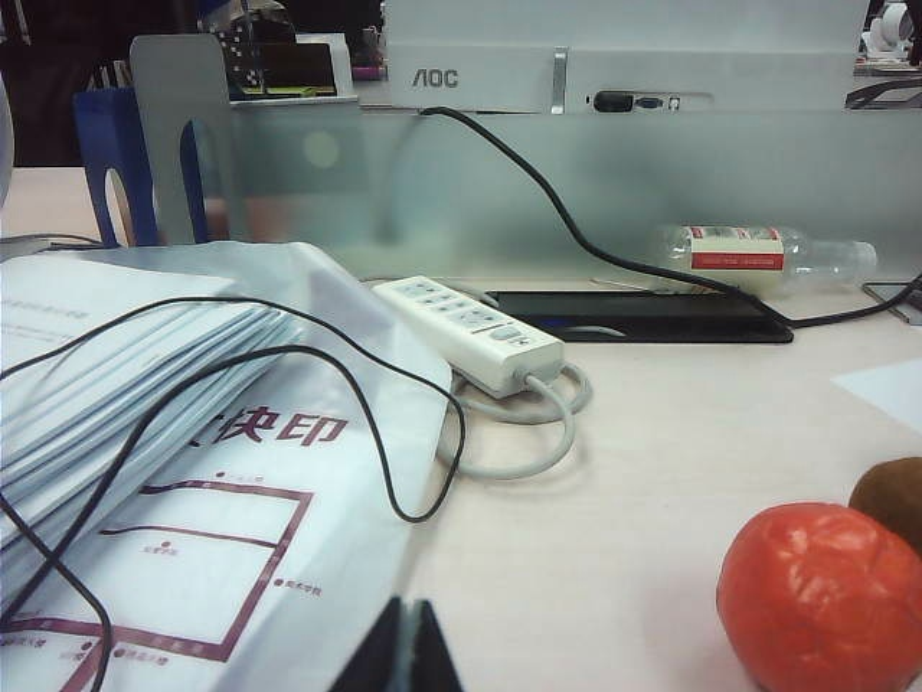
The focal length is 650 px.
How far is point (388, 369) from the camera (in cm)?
41.9
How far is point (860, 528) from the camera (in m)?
0.243
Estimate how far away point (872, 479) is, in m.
0.320
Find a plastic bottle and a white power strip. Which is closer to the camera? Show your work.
Plastic bottle: at (754, 258), depth ≈ 59.9 cm
White power strip: at (494, 349), depth ≈ 44.6 cm
Comparison: 44.6 < 59.9
Closer to the camera: white power strip
